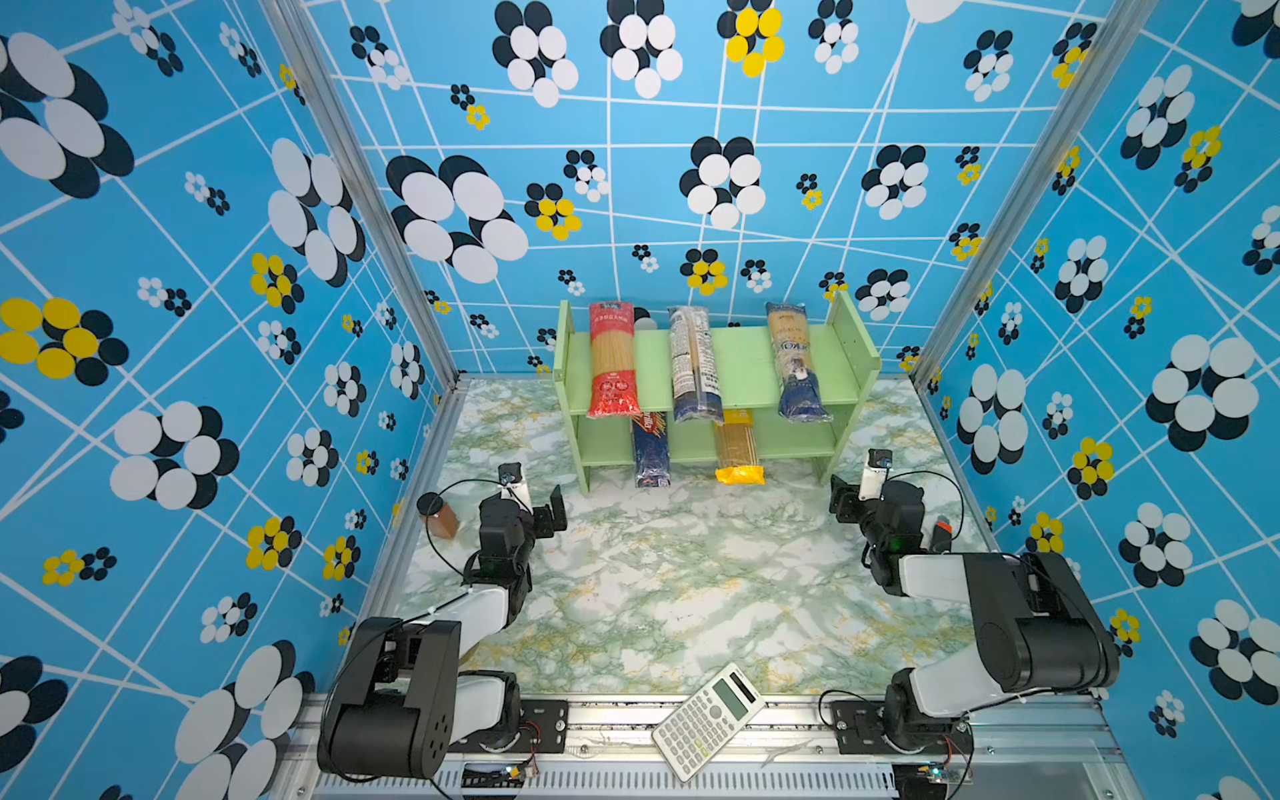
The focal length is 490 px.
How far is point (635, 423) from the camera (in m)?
0.927
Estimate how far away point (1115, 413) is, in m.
0.741
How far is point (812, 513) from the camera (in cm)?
99.5
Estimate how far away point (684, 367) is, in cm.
81.3
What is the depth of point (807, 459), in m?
1.065
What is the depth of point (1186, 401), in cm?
64.3
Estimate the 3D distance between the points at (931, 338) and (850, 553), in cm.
57.4
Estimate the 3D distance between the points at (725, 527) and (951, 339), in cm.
69.3
